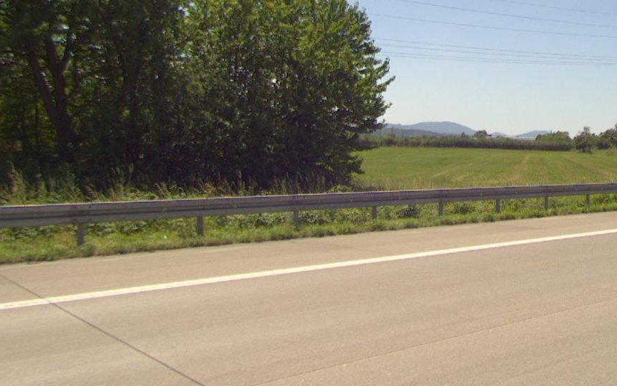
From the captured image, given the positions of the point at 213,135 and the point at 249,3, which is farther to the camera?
the point at 249,3

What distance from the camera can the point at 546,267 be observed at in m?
8.97

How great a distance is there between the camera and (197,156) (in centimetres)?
2155

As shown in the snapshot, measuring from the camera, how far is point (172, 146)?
20.6m

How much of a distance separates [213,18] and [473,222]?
11685 mm

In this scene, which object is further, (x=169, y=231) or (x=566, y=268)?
(x=169, y=231)

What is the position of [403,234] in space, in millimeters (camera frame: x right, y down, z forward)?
(1793, 754, 13117)

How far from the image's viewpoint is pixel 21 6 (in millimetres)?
19899

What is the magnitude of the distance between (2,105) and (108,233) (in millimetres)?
14838

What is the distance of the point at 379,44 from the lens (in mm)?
26715

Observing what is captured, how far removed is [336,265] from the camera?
31.4 feet

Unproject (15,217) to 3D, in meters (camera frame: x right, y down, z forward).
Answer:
(-4.23, 0.33, 11.20)

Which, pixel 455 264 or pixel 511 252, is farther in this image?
pixel 511 252

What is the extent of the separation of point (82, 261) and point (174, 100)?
1204cm

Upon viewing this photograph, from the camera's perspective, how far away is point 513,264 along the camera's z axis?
9.22m

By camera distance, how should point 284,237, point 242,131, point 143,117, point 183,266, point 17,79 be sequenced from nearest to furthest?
1. point 183,266
2. point 284,237
3. point 143,117
4. point 242,131
5. point 17,79

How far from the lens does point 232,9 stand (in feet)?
74.4

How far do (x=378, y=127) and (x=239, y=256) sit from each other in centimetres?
1733

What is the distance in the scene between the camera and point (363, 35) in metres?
26.1

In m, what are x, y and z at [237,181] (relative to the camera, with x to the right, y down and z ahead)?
(-2.11, -0.35, 22.14)

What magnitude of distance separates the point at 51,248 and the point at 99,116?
973 centimetres

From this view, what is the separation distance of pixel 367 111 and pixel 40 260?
674 inches

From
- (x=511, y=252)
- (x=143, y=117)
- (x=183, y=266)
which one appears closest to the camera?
(x=183, y=266)
